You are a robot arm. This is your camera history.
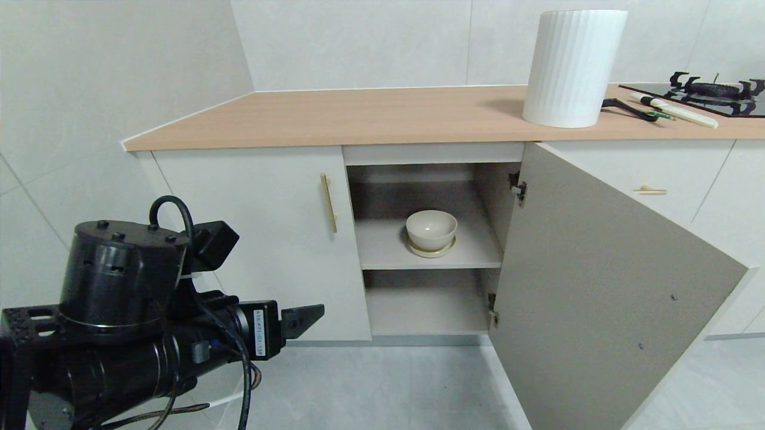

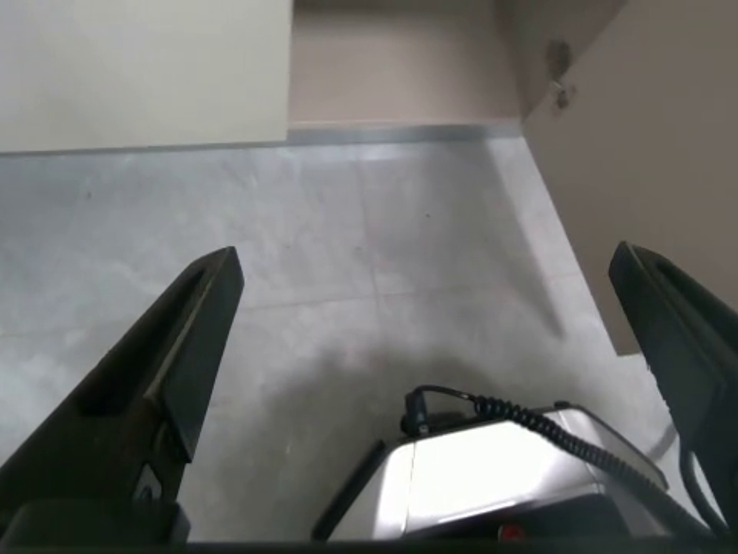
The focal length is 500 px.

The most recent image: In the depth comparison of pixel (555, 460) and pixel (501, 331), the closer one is pixel (555, 460).
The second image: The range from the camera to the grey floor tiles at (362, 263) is 81.2 cm.
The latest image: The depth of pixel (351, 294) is 79.7 cm.
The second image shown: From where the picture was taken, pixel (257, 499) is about 70.2 cm away.
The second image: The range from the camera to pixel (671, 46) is 52.6 cm.
